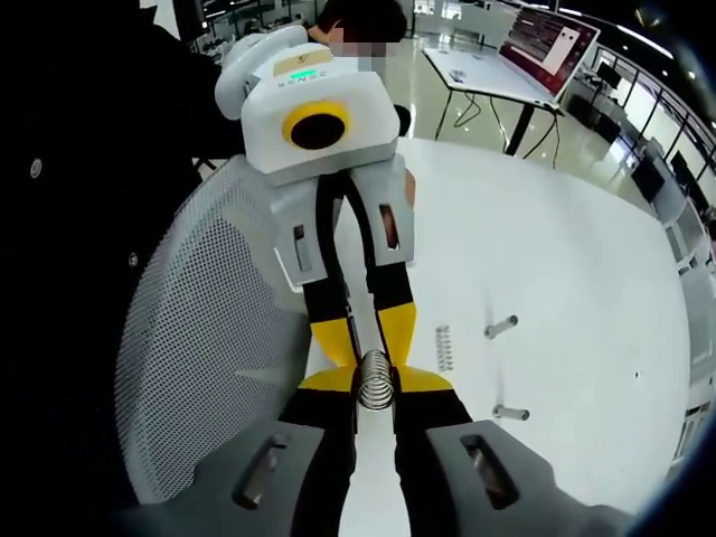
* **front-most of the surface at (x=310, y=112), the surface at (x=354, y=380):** the surface at (x=310, y=112)
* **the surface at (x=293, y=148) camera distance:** 9.1 centimeters
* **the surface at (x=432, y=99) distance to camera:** 182.9 centimeters
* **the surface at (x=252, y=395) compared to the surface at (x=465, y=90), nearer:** the surface at (x=252, y=395)
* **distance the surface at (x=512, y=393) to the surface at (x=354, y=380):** 23.7 centimeters
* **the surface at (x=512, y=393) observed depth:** 21.3 centimeters
